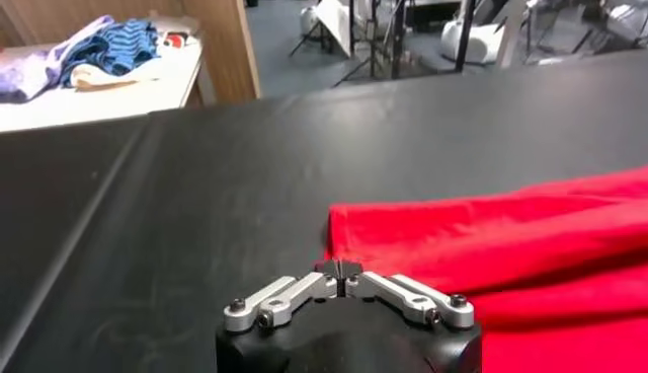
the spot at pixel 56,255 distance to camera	30.9 centimeters
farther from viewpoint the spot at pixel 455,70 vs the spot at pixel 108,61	the spot at pixel 455,70
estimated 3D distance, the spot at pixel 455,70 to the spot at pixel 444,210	242.1 centimeters
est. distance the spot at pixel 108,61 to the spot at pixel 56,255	50.8 centimeters
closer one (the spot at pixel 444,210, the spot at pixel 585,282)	the spot at pixel 585,282
